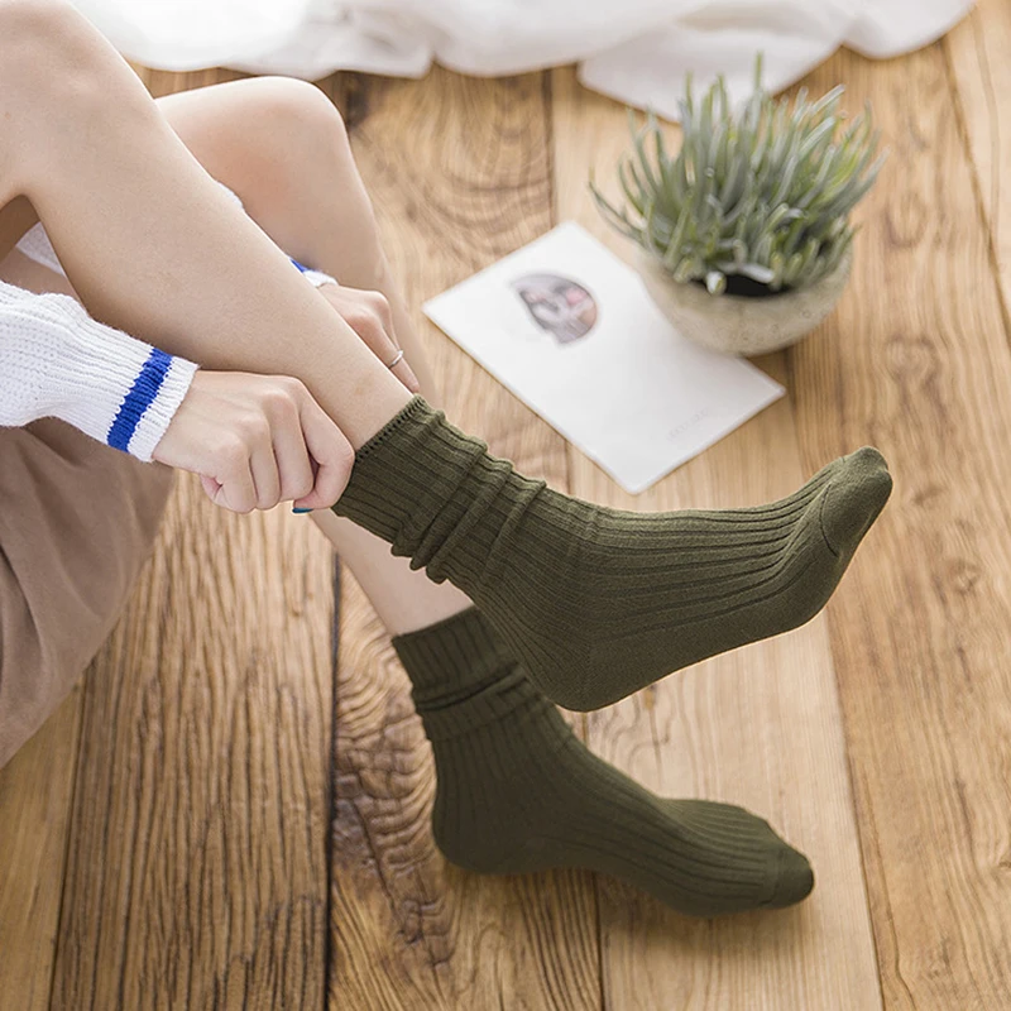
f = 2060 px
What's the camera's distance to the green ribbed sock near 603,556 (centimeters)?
about 104.2 cm
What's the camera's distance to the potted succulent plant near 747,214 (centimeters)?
about 134.8 cm
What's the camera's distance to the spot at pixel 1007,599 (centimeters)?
about 129.8 cm
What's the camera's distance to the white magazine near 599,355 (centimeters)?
about 144.7 cm
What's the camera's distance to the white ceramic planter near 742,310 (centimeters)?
about 136.9 cm
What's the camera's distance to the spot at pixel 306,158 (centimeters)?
about 113.0 cm
